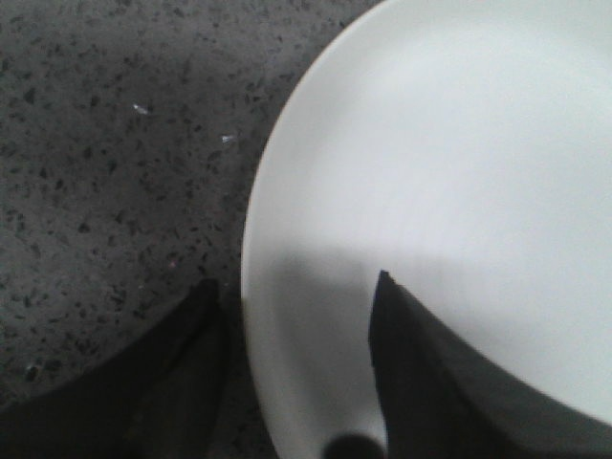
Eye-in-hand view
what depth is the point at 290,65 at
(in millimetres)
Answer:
146 mm.
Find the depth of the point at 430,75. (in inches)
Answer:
5.9 in.
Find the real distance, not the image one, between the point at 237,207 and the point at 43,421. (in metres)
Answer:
0.081 m.
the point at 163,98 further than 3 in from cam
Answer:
Yep.
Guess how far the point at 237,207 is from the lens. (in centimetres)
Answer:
13.7 cm.
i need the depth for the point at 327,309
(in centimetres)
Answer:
13.6 cm.
